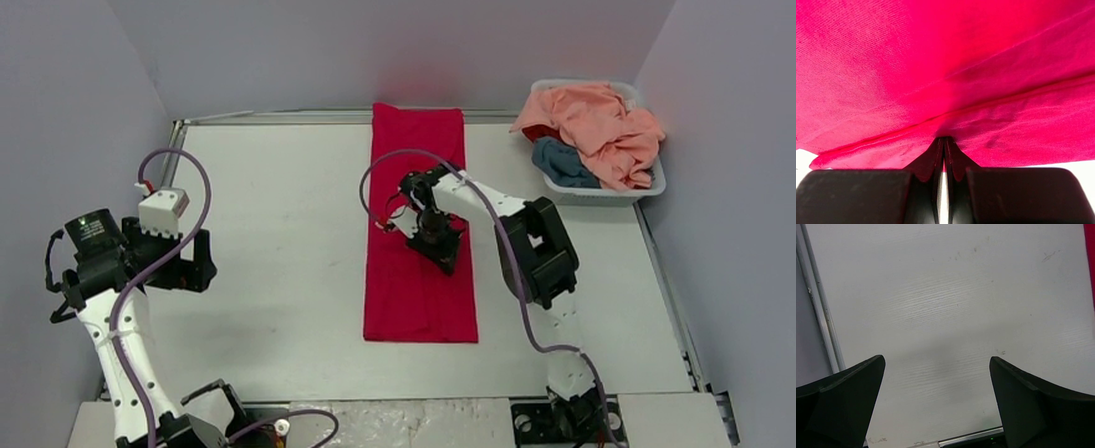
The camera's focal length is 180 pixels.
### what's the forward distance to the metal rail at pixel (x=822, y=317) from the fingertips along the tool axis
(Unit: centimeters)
15.5 centimetres.

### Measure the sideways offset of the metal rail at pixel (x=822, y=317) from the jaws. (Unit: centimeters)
Left: 21.6 centimetres.

